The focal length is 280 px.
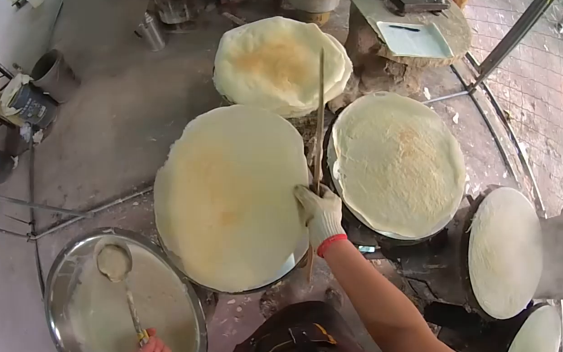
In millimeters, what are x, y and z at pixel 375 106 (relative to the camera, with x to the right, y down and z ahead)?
(254, -189, 705)

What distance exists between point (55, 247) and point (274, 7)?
2418 millimetres

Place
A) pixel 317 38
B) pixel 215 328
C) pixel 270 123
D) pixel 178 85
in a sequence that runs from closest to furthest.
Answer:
pixel 270 123 < pixel 317 38 < pixel 215 328 < pixel 178 85

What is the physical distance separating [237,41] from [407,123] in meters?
0.57

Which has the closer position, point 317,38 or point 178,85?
point 317,38

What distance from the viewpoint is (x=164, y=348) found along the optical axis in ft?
1.09

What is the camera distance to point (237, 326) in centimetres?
129.9

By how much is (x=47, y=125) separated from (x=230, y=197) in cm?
219.0

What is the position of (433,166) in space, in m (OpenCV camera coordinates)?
(0.406, -0.030, 0.664)

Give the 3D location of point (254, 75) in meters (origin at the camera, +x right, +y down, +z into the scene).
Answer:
(-0.074, -0.286, 0.753)

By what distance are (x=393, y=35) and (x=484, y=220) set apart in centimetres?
74.9

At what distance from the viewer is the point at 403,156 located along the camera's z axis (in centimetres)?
66.3

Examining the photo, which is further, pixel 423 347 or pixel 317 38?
pixel 317 38

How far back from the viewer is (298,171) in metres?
0.52

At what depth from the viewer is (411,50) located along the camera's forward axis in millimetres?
908

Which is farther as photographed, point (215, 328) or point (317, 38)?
point (215, 328)

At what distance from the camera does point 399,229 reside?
0.61 meters

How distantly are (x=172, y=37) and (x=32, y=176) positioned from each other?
161.8 centimetres

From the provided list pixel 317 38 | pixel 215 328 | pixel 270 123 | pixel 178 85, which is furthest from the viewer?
pixel 178 85

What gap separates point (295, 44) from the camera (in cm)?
78.9

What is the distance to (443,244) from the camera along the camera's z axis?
0.79 metres

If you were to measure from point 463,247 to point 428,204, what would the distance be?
182 millimetres

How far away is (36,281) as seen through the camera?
49.17 inches
